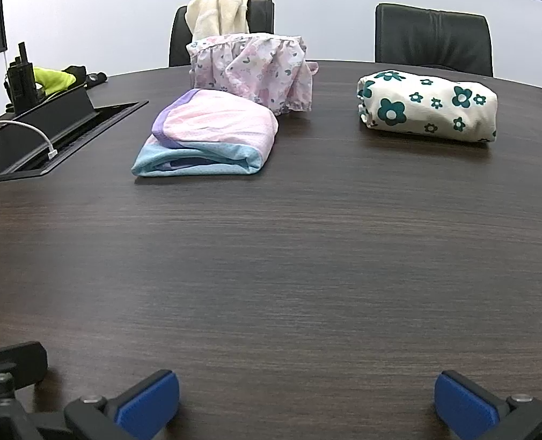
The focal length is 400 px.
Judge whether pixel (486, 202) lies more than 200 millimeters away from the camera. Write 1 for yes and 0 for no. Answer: 1
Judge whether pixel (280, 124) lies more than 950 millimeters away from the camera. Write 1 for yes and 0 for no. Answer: 0
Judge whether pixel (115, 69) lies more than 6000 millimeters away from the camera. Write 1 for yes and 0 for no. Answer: 0
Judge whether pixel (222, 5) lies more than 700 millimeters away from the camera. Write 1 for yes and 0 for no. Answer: 1
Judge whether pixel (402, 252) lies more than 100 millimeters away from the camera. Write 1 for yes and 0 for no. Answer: 1
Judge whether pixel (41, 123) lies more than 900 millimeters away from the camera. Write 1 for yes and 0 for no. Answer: 0
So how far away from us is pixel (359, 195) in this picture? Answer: 301 millimeters
